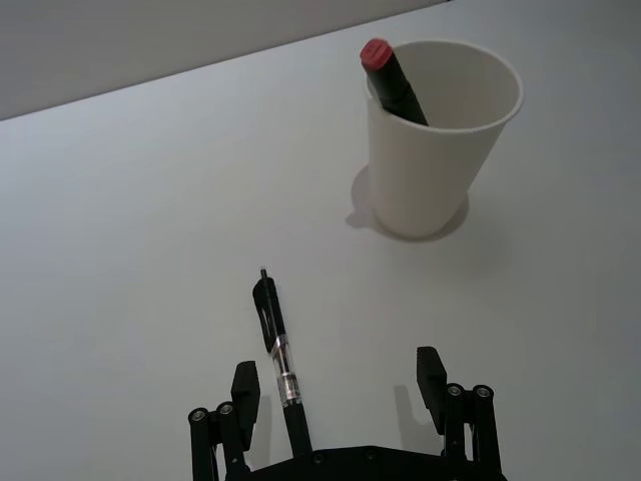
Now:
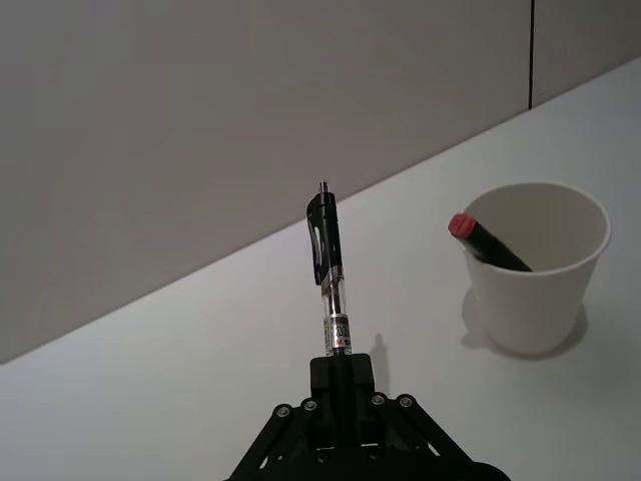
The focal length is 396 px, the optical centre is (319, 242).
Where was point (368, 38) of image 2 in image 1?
out of view
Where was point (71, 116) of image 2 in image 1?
out of view
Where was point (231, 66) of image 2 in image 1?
out of view
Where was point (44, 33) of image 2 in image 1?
out of view
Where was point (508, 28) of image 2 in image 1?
out of view
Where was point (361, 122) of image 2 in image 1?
[259, 17]
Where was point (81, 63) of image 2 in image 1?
out of view
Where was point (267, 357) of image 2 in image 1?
[132, 269]
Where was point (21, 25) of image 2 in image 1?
out of view
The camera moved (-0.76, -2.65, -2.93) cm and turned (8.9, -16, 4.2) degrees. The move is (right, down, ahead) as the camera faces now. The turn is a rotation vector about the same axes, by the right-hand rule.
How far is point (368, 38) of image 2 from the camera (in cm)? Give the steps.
Same point in image 1: out of view, so can't triangulate
Estimated depth: about 44.0 cm
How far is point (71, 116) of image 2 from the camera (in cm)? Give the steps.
Same point in image 1: out of view, so can't triangulate
Estimated depth: about 38.5 cm
